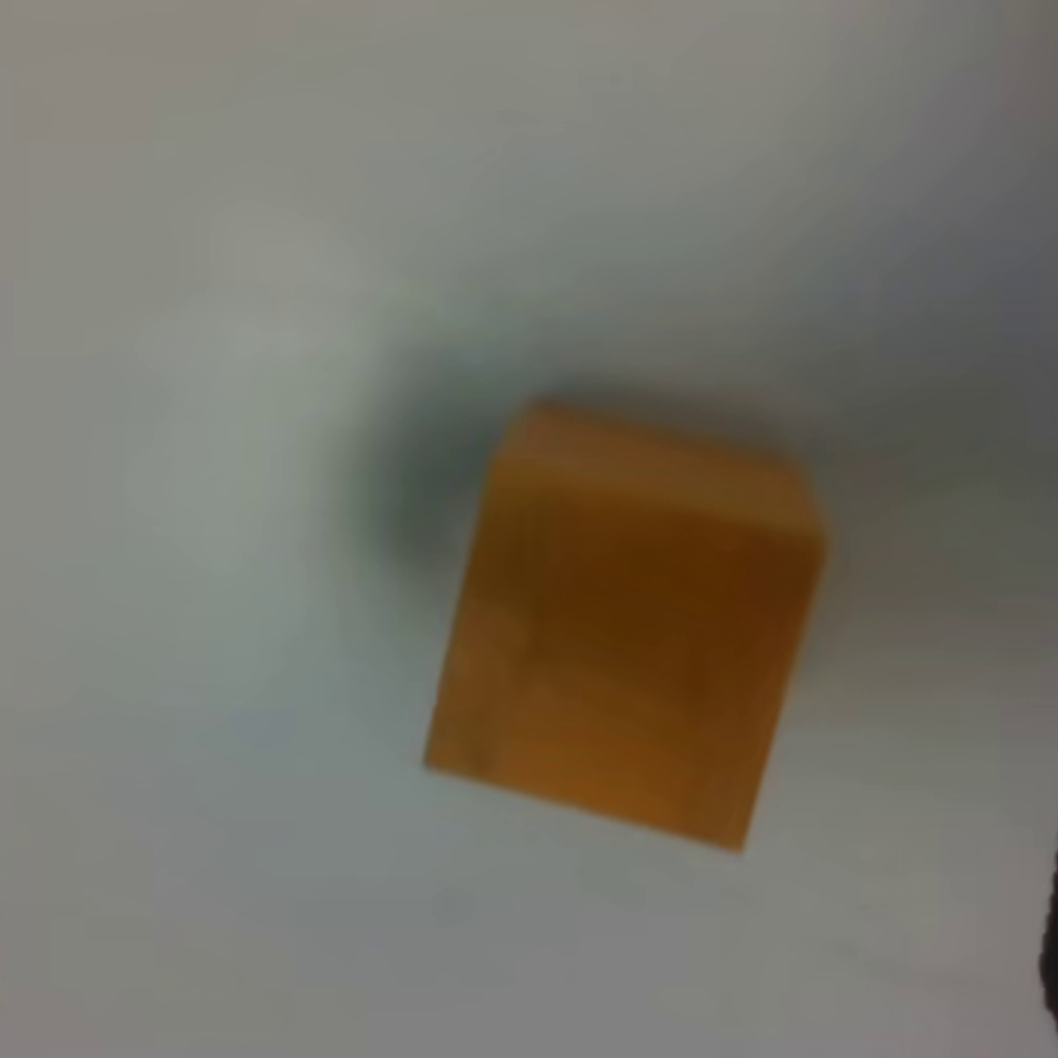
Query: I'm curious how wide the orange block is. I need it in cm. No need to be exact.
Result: 4
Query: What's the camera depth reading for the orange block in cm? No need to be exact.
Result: 15
